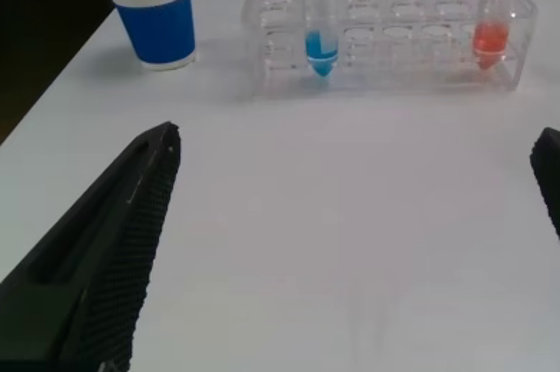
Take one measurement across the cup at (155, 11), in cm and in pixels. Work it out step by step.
True span ~ 6.5 cm
Opposite edges: (119, 15), (191, 9)
Apparent span = sqrt((191 - 119)**2 + (15 - 9)**2) = 72 px
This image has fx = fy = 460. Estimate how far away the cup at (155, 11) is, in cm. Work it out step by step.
Distance from the camera = focal length * true span / apparent span = 460 * 6.5 / 72 = 41.5 cm
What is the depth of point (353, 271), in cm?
27.8
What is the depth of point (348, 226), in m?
0.303
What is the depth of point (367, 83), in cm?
41.9
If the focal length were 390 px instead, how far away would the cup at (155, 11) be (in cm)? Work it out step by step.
Distance from the camera = focal length * true span / apparent span = 390 * 6.5 / 72 = 35.2 cm
